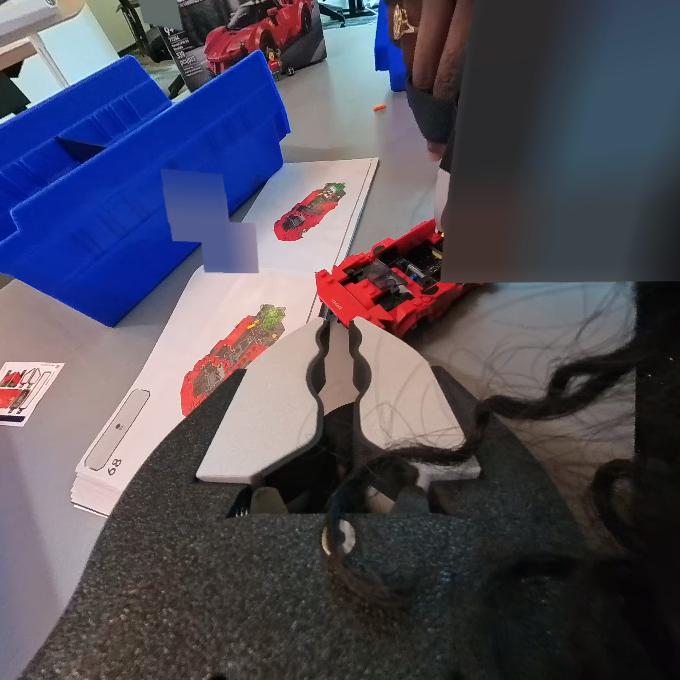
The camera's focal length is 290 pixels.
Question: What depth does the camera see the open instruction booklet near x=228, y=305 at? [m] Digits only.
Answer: 0.233

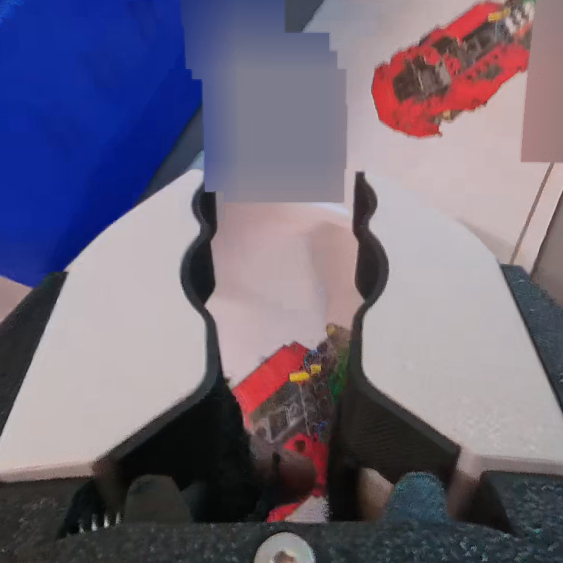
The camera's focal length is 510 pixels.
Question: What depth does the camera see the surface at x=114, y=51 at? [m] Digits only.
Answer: 0.149

